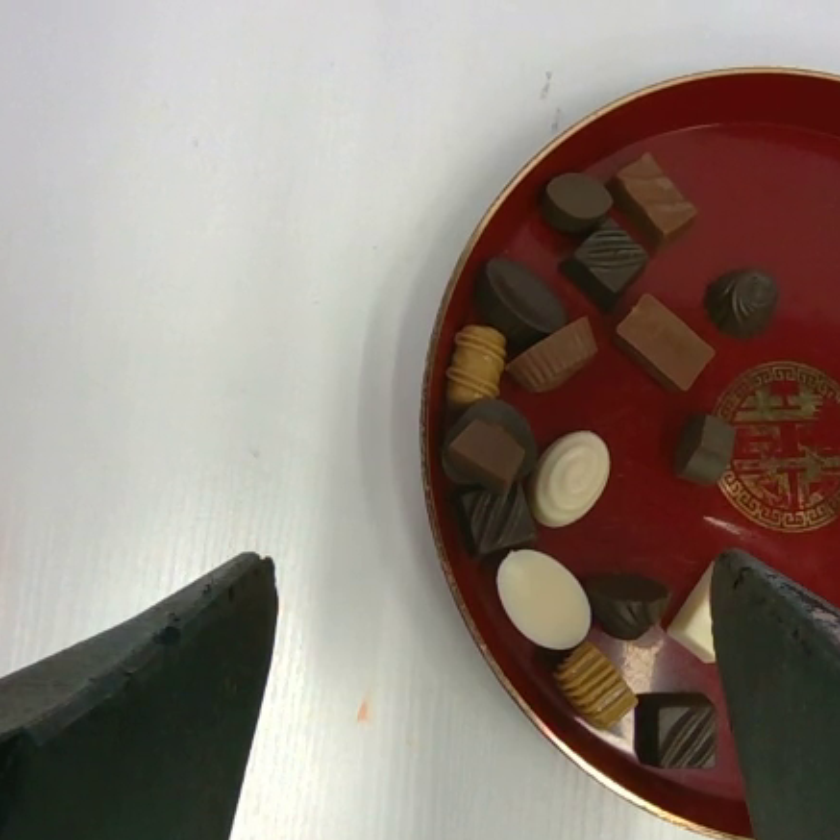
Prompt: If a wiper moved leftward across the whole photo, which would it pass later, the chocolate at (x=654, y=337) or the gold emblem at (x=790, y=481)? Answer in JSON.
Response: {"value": "the chocolate"}

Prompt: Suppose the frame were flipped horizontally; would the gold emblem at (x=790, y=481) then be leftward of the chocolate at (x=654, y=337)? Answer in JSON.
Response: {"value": "yes"}

